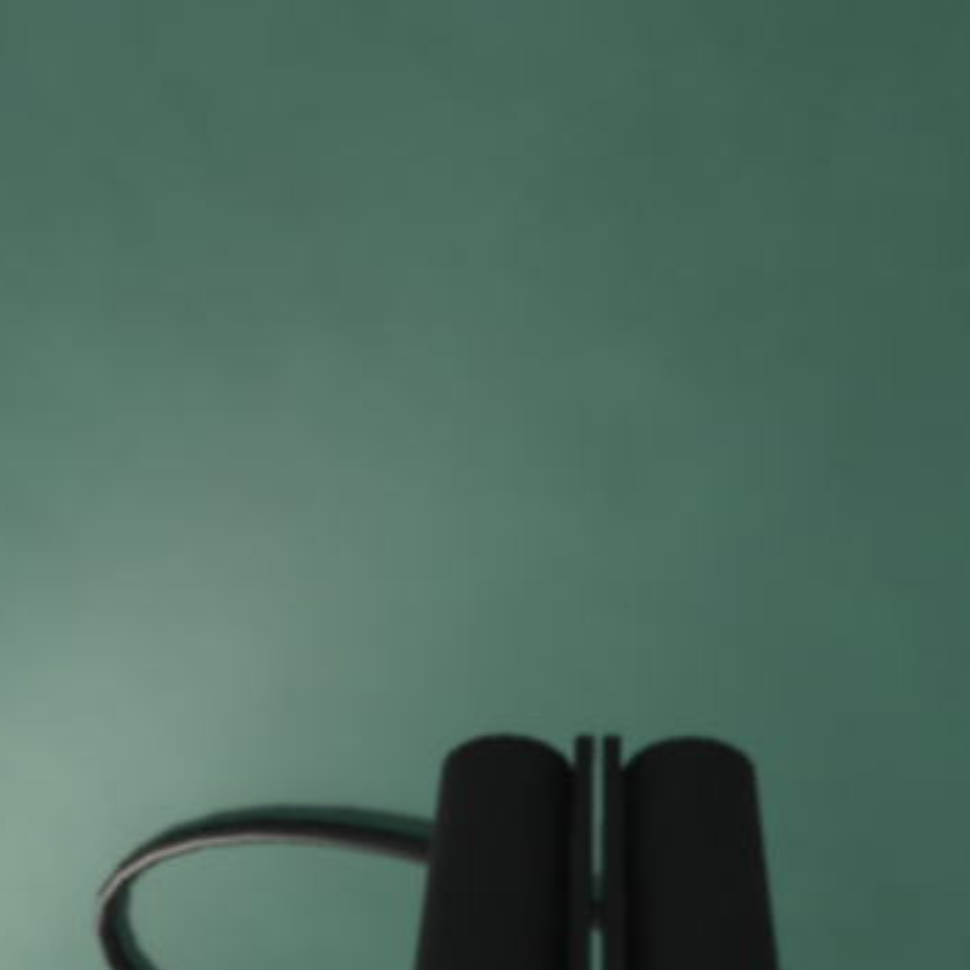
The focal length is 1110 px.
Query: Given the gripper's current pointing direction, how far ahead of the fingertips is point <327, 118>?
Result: Looks like 8.8 cm.
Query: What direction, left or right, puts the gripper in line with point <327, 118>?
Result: Left for point <327, 118>.
